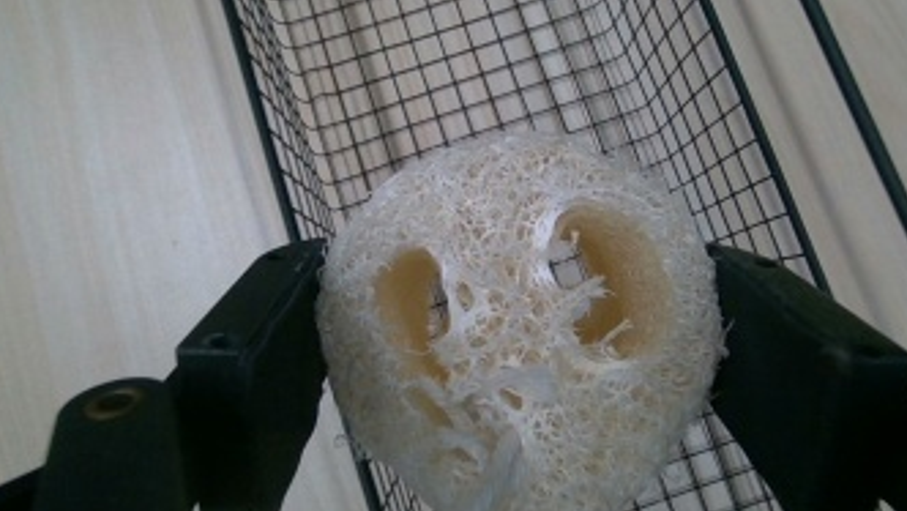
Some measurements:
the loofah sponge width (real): 6 cm
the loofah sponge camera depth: 8 cm
